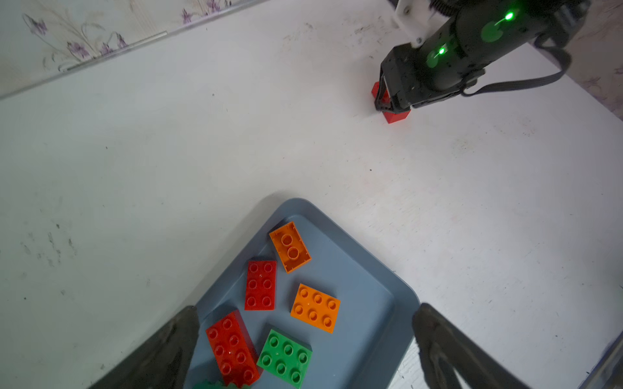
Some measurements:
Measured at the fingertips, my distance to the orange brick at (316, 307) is 15.7 cm.
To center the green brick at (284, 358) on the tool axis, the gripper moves 2.4 cm left and 15.0 cm down.
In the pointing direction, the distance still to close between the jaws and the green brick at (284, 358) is 6.2 cm.
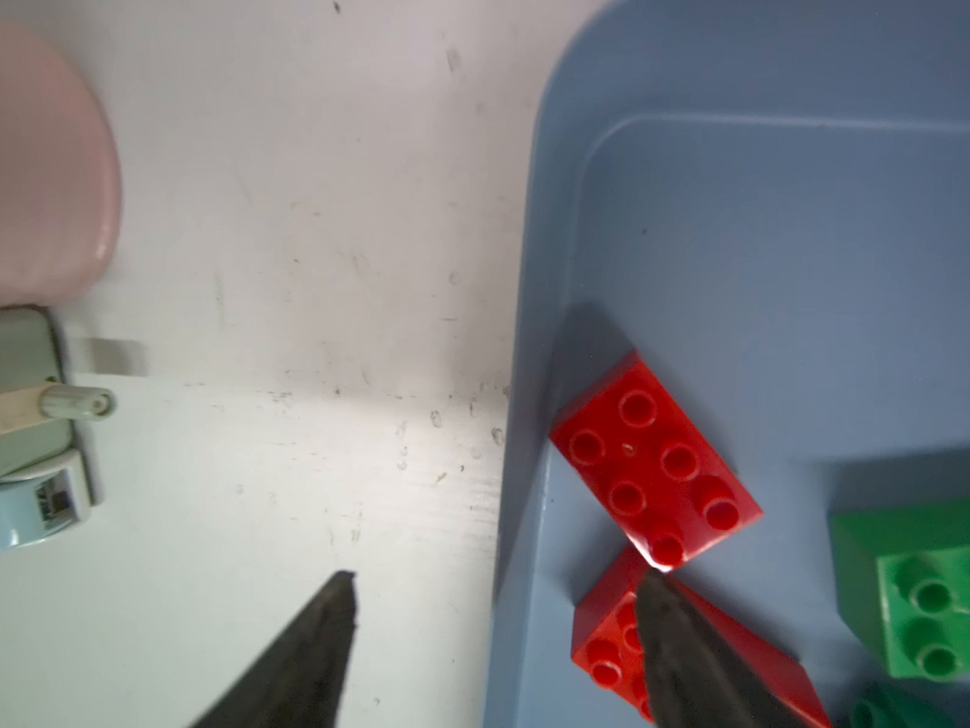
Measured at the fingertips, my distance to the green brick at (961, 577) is 10.9 cm.
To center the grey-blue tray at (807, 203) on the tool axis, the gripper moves 8.1 cm right and 7.4 cm up.
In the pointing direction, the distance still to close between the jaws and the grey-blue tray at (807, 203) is 5.0 cm.
